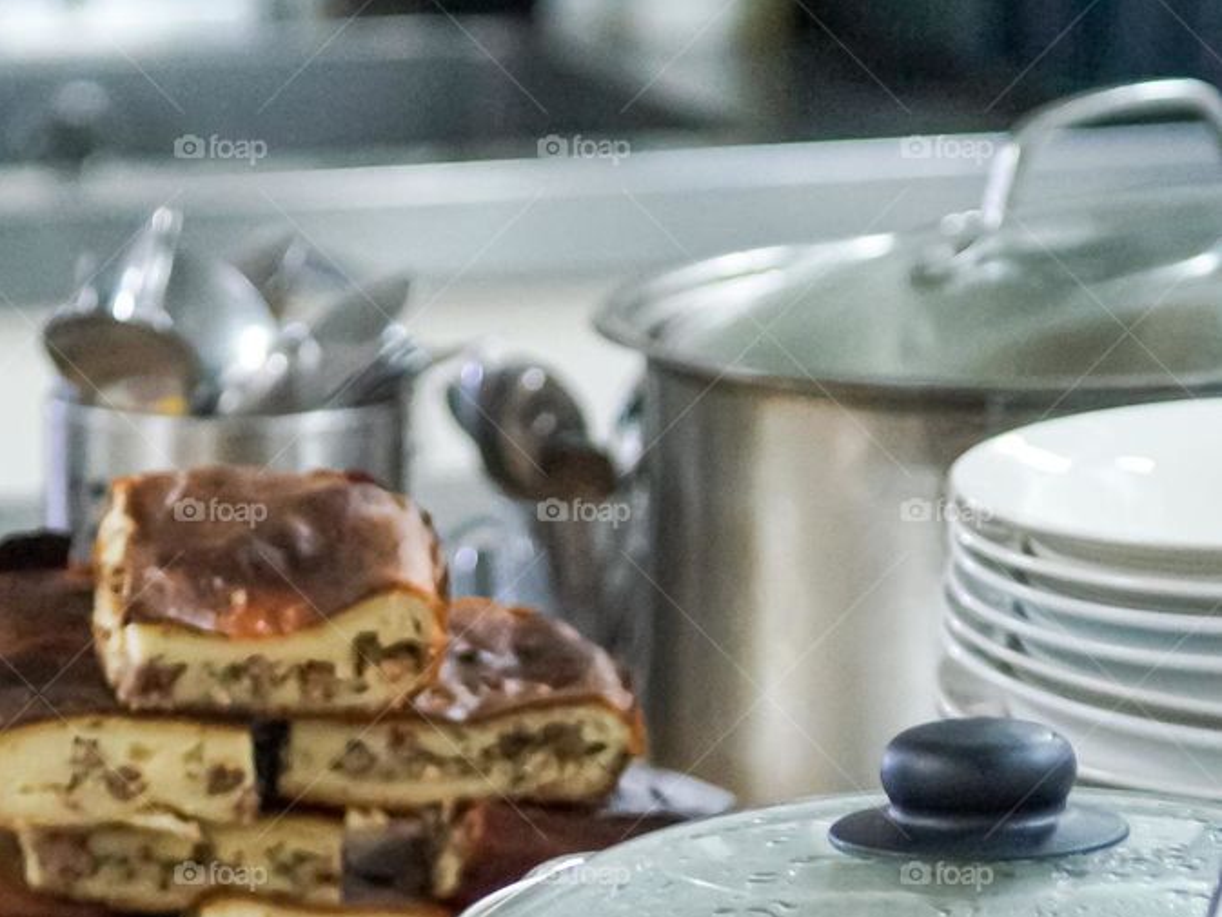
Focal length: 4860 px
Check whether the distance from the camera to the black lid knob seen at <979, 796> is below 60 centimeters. no
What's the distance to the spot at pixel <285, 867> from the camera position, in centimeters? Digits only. 172.2
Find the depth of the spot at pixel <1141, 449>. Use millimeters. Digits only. 1623
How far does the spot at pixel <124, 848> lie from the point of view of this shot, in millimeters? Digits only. 1711
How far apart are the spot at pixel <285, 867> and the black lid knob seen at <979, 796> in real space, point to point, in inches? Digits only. 23.3
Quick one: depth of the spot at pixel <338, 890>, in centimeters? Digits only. 171.6
